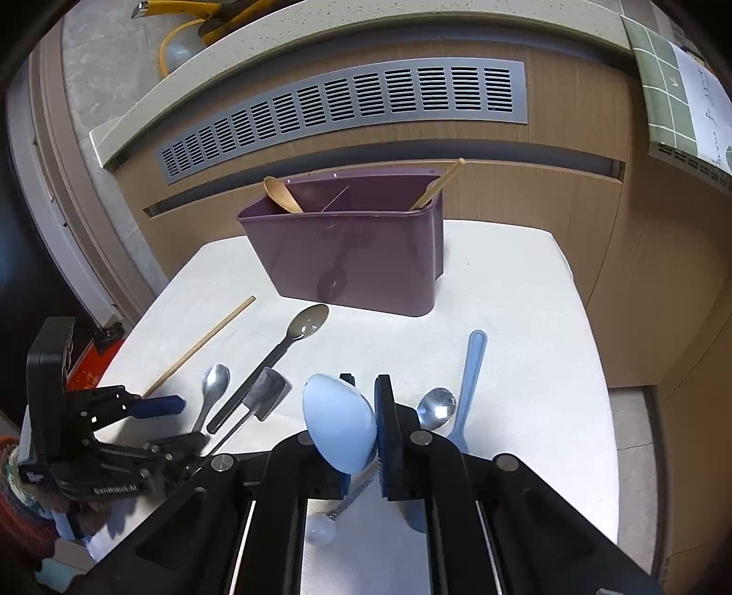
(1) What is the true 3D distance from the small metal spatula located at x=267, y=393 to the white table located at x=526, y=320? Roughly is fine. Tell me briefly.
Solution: That's roughly 0.23 meters.
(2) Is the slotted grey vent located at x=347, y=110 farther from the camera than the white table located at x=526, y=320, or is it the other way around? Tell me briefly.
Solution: The slotted grey vent, by depth.
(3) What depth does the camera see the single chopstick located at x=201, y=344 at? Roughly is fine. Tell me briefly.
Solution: I'd estimate 0.28 meters.
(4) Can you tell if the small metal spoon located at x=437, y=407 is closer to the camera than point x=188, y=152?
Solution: Yes.
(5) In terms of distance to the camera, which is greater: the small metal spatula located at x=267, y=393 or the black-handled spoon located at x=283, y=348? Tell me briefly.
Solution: The black-handled spoon sits farther back.
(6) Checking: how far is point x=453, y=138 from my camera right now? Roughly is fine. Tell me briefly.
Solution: That's 0.28 meters.
